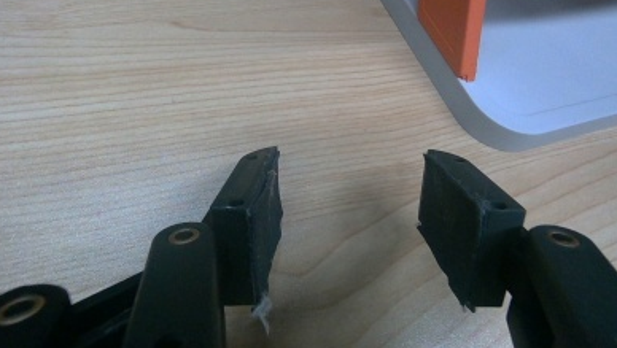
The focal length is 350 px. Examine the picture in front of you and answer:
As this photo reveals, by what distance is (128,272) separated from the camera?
0.096 meters

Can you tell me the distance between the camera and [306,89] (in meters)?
0.135

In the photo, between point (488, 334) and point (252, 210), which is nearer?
point (252, 210)

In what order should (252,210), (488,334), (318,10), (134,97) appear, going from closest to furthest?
(252,210), (488,334), (134,97), (318,10)

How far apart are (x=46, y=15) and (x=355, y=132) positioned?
4.94 inches

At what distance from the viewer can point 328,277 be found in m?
0.103

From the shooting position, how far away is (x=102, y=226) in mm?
100

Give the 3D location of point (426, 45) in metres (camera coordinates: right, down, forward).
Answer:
(0.051, -0.056, 0.146)

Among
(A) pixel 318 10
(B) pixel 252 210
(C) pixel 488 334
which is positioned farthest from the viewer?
(A) pixel 318 10

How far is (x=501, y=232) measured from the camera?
69mm

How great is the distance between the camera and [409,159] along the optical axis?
12.6cm

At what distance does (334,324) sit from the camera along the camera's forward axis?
0.097 metres

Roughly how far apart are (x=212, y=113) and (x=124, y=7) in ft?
0.210

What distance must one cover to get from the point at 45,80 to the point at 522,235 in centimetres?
14.9

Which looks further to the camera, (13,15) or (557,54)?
(557,54)

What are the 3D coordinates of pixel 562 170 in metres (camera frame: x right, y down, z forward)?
(0.102, -0.001, 0.134)

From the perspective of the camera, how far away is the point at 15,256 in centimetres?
9.3

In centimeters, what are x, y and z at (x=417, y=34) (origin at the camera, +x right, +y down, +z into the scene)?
(4.8, -6.2, 15.0)

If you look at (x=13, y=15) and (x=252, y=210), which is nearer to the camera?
(x=252, y=210)

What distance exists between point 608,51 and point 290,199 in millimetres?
180

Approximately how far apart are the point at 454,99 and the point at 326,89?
0.052 m

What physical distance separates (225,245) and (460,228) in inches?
2.03

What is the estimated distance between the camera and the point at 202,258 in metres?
0.062
